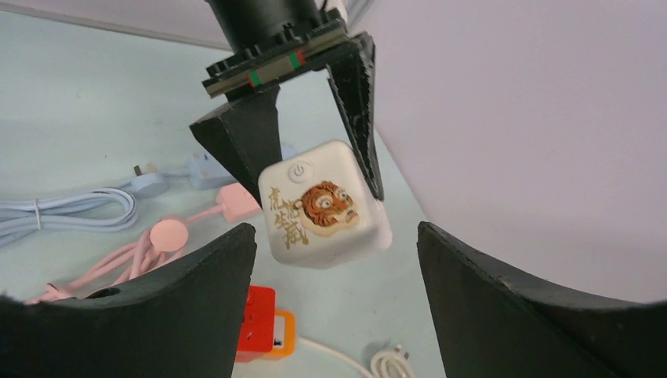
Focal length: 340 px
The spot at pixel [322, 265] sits 19 cm from the camera.
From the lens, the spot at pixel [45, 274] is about 31 cm away.
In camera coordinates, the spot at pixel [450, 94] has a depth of 65 cm.
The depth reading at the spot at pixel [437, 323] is 12 cm.
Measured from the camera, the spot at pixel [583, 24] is 49 cm away.
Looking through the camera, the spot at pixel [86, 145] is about 40 cm away.
